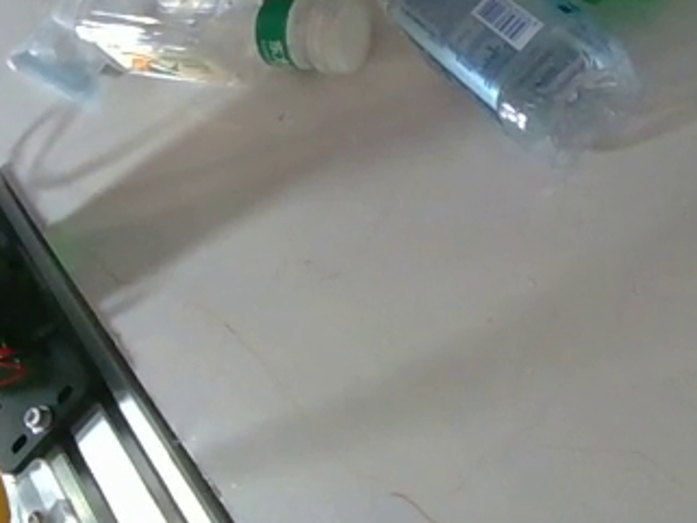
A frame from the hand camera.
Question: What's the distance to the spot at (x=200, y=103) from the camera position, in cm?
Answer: Looks like 49.9 cm.

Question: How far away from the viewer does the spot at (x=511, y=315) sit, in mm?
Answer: Around 361 mm.

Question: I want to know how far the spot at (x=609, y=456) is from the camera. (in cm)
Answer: Roughly 32.3 cm.

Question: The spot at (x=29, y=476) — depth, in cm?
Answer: That's 46.2 cm.

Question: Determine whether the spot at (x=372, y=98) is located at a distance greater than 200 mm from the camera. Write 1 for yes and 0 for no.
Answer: 1

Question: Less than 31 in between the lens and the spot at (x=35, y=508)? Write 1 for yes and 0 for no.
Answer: 1

